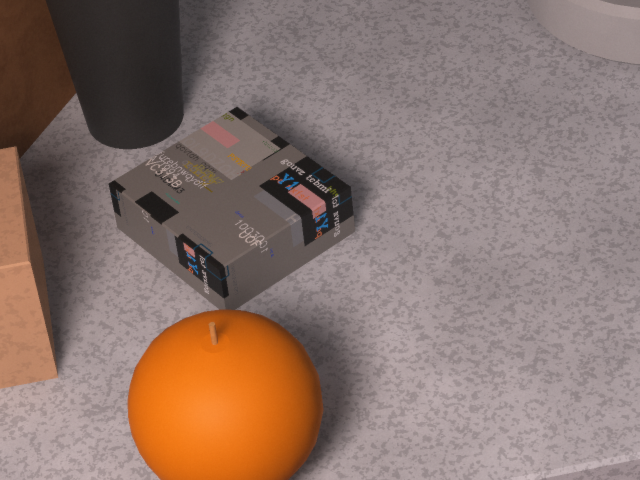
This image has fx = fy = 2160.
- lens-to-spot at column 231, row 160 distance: 98.3 cm
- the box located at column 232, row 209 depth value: 95.8 cm
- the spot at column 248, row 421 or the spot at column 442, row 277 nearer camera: The spot at column 248, row 421
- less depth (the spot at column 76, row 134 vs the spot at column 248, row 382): The spot at column 248, row 382
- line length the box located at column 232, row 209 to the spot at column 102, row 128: 10.8 cm
